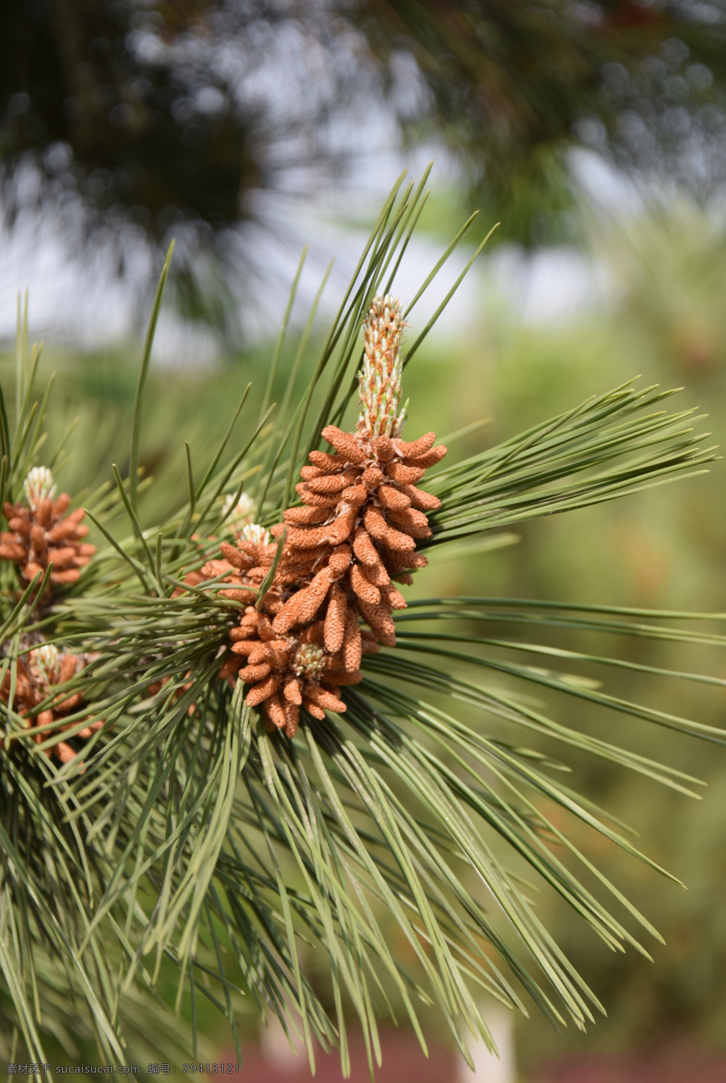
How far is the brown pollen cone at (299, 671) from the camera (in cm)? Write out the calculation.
Opposite edges: (244, 613), (345, 711)
Actual size ≈ 3.0 cm
Size in the image = √((345 - 244)² + (711 - 613)²) = 141 px
Focal length ≈ 2850 px
Depth = focal length · actual size / size in the image = 2850 · 3.0 / 141 = 60.6 cm
